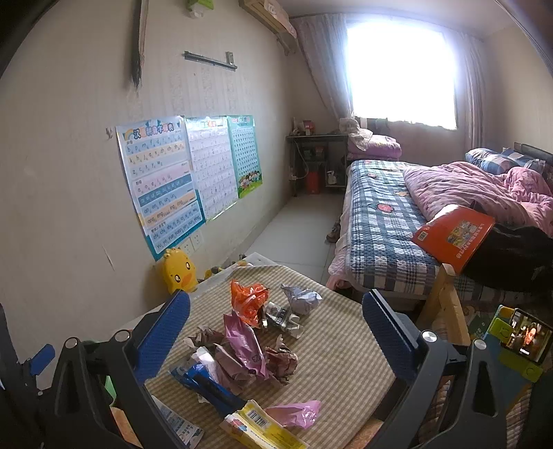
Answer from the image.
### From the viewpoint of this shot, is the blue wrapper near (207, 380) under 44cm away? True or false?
True.

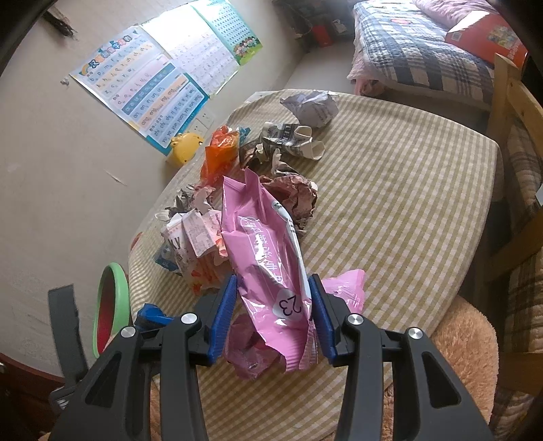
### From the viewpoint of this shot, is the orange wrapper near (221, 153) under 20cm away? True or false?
False.

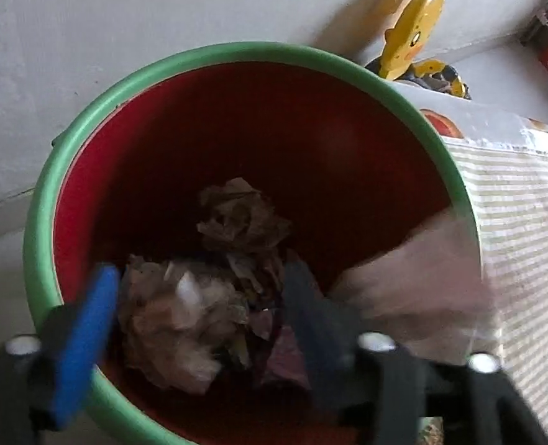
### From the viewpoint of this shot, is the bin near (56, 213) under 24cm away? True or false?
True.

